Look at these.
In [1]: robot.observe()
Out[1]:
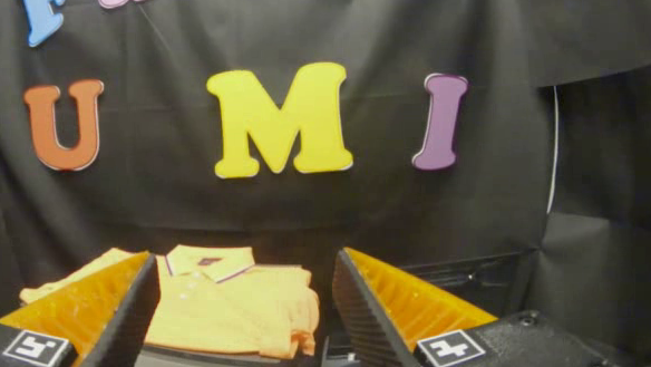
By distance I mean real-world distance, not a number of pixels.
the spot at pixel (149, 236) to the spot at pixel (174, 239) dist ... 3.0 inches.
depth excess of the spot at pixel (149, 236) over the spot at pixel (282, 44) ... 4.8 inches.
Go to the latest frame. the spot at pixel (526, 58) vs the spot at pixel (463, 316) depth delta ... 27.1 inches.
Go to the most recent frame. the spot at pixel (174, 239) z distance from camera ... 36.2 inches.
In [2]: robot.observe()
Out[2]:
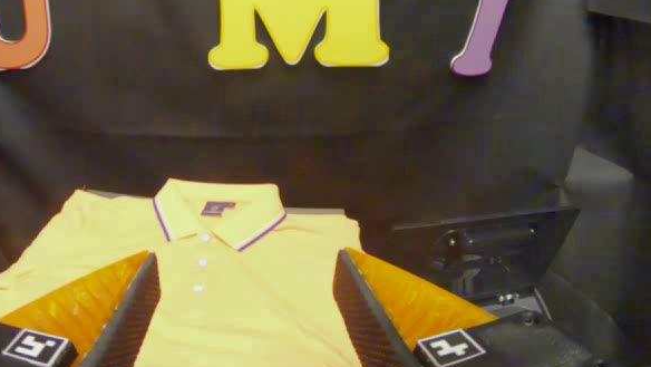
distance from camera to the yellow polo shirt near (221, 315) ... 10.7 inches.
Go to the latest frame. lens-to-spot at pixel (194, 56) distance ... 23.1 inches.
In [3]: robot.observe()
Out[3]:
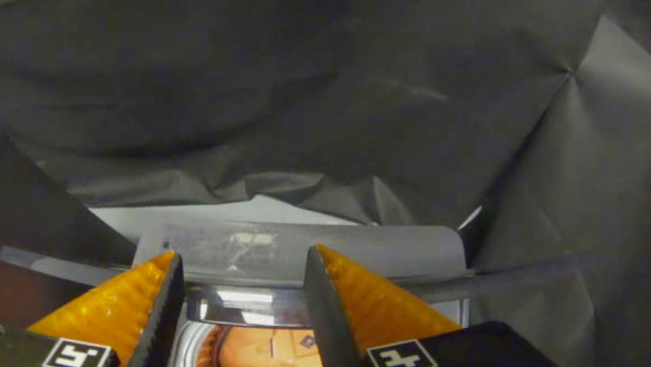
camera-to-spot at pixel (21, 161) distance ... 8.3 inches.
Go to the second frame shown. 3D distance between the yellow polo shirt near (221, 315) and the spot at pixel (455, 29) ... 26.5 inches.
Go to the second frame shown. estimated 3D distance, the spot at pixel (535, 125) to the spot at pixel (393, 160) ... 15.4 inches.
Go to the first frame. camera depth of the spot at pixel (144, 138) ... 33.4 inches.
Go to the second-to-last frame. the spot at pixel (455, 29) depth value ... 24.4 inches.
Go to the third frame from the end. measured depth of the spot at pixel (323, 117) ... 32.7 inches.
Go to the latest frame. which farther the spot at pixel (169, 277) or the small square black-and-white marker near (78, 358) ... The spot at pixel (169, 277).
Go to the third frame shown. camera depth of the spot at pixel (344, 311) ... 4.4 inches.
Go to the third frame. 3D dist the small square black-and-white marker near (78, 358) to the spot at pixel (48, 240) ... 10.3 inches.
